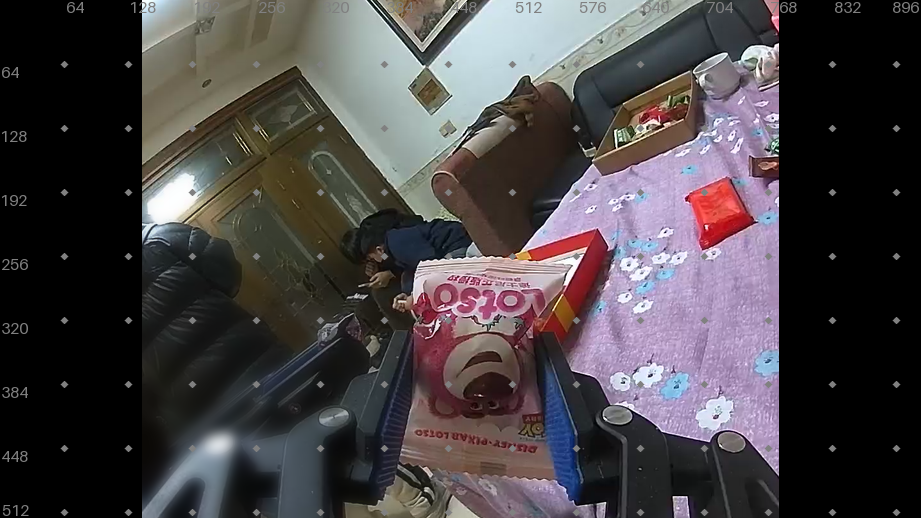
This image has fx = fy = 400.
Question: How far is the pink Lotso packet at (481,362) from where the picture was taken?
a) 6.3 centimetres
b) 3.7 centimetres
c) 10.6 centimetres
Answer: c

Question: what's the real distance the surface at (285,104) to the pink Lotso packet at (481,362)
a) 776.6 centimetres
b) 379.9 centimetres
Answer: b

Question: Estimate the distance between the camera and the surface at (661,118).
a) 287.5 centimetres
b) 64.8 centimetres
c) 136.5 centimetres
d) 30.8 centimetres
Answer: b

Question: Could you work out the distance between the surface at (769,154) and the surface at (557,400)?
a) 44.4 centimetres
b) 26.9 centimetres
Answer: a

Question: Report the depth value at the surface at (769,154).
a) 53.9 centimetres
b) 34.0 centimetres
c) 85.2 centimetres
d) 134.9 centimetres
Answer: b

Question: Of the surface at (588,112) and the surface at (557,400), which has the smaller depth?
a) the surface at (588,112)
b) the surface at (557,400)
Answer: b

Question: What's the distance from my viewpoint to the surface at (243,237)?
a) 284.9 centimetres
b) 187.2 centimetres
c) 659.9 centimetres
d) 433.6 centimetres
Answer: a

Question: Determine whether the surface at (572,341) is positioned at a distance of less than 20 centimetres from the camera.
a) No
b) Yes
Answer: a

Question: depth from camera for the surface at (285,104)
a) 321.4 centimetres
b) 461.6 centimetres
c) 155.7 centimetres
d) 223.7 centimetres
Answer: a

